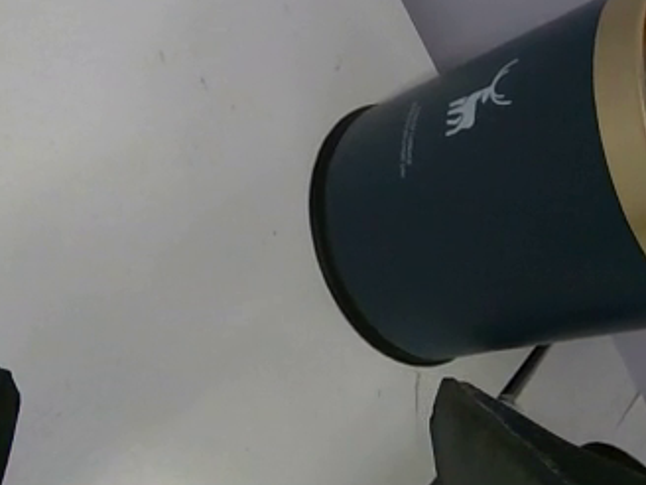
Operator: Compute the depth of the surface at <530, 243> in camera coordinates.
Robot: 492 millimetres
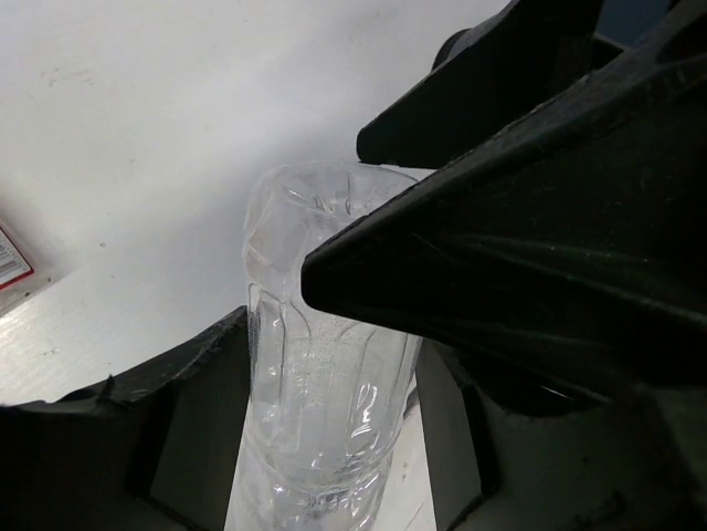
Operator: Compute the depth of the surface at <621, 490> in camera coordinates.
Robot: 40 millimetres
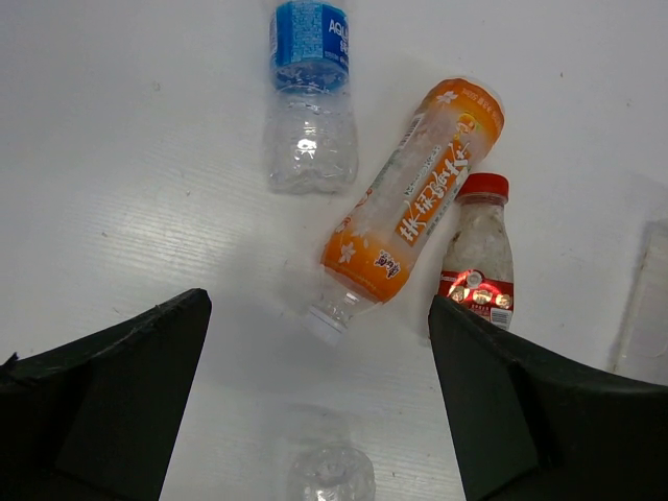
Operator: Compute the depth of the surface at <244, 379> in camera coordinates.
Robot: 309 millimetres
